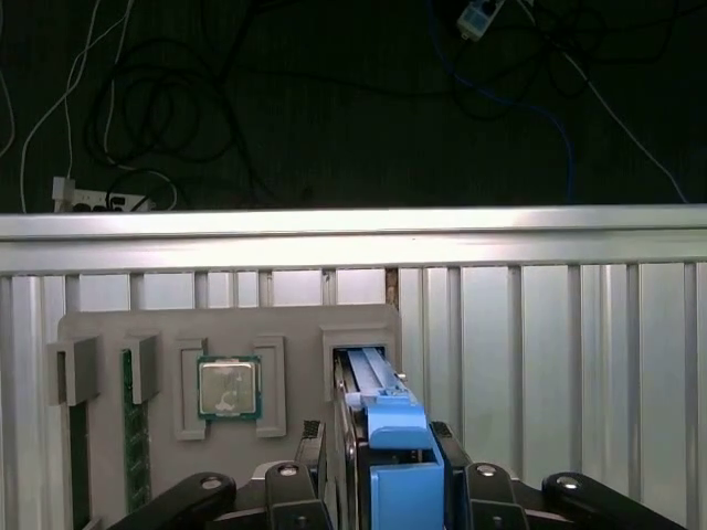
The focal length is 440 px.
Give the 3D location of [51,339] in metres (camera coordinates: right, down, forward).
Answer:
(-0.187, 0.043, 0.268)

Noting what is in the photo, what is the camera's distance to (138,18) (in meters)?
1.083

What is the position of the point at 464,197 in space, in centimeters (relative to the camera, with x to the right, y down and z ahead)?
(28.1, -18.6, 110.6)

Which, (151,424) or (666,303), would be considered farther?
(666,303)

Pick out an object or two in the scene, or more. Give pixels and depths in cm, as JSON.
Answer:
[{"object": "disk", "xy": [375, 380], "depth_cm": 17.5}, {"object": "grey fixture plate", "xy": [156, 332], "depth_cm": 26.0}, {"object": "processor chip", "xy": [229, 387], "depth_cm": 25.2}]

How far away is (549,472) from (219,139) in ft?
3.406

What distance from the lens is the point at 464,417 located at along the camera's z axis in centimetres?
27.9

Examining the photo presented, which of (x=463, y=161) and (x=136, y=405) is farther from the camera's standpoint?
(x=463, y=161)

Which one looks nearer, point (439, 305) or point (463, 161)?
point (439, 305)

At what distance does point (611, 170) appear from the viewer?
44.18 inches

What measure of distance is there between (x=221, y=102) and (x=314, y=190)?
0.321 meters

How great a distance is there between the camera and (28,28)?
1086 millimetres

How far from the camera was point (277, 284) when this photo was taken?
0.274 meters

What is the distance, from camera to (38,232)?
0.872 ft

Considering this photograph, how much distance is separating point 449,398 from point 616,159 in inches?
43.75

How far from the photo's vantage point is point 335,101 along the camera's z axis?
1.092 meters

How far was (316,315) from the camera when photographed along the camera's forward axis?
26.9 centimetres

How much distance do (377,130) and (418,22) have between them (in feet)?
0.963
